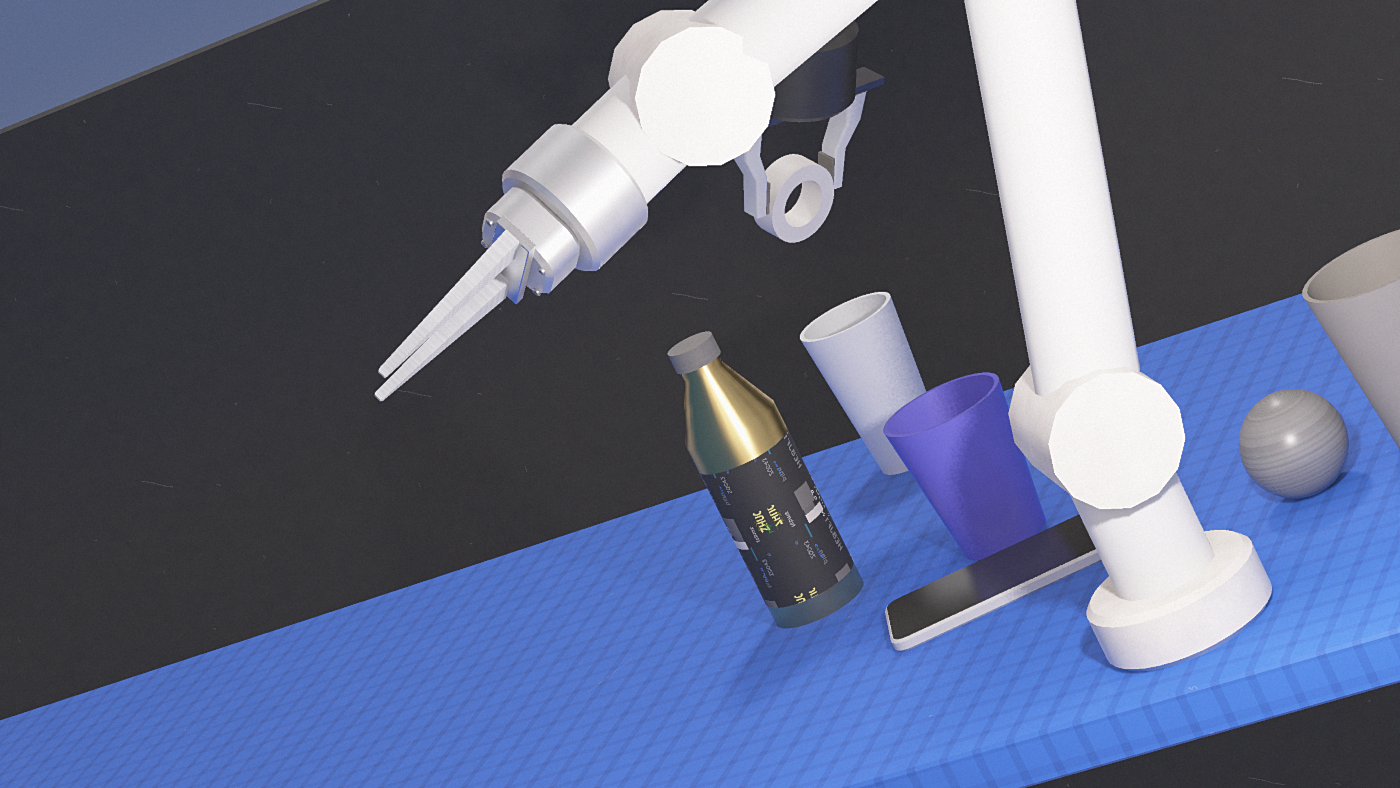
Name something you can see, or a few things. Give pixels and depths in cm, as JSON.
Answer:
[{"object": "bottle", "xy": [762, 489], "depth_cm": 274.4}]

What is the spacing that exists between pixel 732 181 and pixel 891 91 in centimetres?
15.2

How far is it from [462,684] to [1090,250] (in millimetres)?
742

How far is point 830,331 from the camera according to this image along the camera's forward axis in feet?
9.77

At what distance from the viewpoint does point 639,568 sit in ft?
9.94

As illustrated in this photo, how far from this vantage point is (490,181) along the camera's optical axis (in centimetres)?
344.0

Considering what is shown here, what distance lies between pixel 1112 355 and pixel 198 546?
4.677 ft

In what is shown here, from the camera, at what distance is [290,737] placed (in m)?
3.04

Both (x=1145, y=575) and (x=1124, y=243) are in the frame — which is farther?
(x=1124, y=243)

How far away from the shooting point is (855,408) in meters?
2.95

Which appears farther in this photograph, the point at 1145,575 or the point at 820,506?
the point at 820,506

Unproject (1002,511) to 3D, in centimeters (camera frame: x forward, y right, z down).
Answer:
(271.4, 18.3, 7.1)

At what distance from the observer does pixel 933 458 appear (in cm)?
270.1

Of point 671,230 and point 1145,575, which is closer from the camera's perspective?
point 1145,575

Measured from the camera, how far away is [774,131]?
10.967 feet

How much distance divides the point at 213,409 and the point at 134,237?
15.6cm

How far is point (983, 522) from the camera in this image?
2.72 m

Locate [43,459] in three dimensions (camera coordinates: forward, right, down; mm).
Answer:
(3689, -541, 54)
